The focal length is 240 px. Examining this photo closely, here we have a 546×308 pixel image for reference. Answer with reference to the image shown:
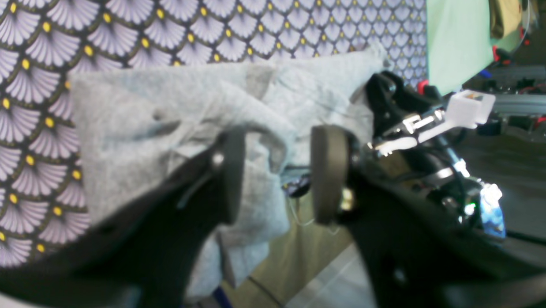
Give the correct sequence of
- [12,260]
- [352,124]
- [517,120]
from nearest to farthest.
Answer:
[12,260], [352,124], [517,120]

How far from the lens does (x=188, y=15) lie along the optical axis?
209 mm

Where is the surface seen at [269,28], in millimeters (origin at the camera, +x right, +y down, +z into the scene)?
(-4, -134, 257)

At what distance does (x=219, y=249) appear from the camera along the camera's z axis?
0.20 meters

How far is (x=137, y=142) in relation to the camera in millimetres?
162

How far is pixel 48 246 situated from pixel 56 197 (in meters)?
0.04

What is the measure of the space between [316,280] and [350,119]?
1.37 m

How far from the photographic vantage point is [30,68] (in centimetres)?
15.9

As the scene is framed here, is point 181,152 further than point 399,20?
No

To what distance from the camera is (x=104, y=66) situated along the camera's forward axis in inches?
7.11

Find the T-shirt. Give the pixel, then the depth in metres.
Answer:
[169, 140], 0.171 metres

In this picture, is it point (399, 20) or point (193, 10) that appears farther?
point (399, 20)

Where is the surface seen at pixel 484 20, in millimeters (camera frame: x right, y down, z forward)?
(544, -344, 592)

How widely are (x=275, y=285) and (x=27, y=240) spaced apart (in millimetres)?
1259

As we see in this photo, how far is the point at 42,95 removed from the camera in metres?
0.16

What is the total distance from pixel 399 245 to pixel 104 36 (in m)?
0.23

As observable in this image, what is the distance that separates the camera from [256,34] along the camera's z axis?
0.25 m

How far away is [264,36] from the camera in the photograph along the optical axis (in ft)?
0.84
